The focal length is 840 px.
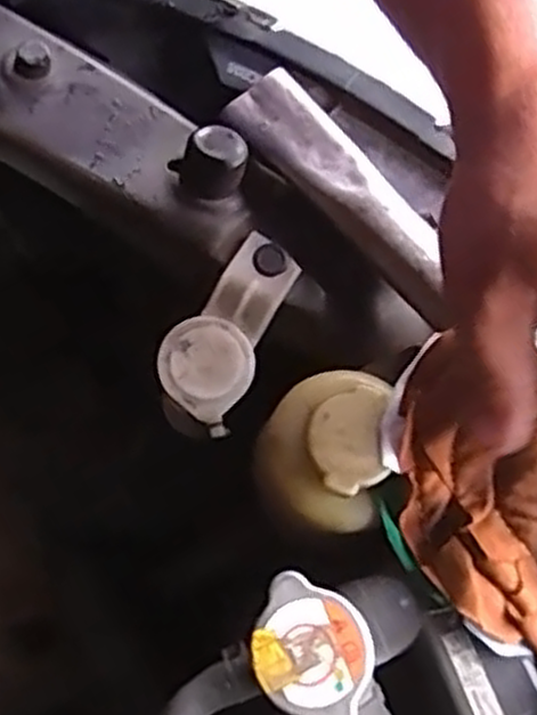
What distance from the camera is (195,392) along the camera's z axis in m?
0.375

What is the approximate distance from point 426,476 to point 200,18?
0.835 ft

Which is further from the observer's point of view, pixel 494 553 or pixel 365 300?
pixel 365 300

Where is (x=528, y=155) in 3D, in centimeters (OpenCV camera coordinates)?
(8.6, -6.7, 27.6)

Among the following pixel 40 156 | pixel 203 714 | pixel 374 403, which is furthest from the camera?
pixel 40 156

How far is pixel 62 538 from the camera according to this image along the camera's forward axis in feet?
1.649

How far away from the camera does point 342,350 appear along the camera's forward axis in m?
0.407

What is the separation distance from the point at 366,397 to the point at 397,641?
0.331ft

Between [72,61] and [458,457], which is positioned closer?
[458,457]

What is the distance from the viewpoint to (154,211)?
15.79 inches

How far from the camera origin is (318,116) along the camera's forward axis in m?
0.407

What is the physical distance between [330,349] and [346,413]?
0.168 ft

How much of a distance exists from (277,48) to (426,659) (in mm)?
295

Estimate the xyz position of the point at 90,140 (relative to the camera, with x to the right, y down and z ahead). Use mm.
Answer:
(-87, -107, 406)

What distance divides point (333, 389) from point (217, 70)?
18.0 centimetres

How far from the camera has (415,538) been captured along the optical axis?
36.2 cm

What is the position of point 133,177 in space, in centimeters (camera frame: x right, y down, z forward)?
(-6.6, -8.8, 40.3)

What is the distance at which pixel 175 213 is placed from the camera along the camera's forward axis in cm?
40.2

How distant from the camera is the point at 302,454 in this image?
0.373 meters

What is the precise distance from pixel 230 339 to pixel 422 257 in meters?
0.096

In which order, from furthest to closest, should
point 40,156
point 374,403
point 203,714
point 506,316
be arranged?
1. point 40,156
2. point 374,403
3. point 203,714
4. point 506,316

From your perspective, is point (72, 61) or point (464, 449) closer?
point (464, 449)

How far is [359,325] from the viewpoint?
412 millimetres
